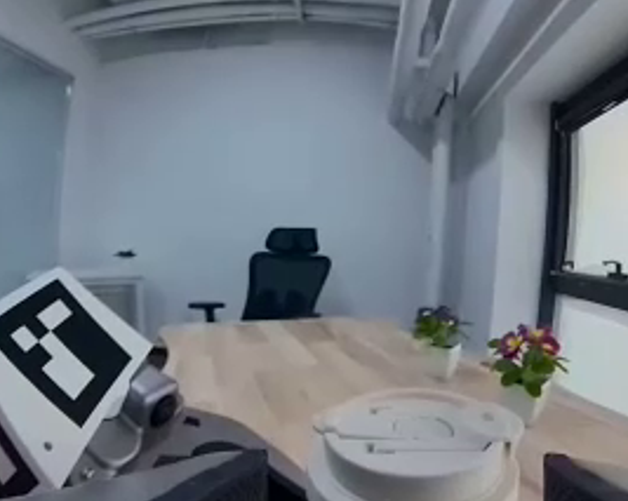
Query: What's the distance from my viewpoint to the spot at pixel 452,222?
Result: 2.30 m
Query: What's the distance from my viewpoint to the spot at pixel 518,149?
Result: 1.53 m
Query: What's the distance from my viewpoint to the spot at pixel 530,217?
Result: 1.52 m
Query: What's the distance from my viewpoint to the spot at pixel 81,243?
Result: 3.02 m
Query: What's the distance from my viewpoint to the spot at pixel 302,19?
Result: 2.58 m
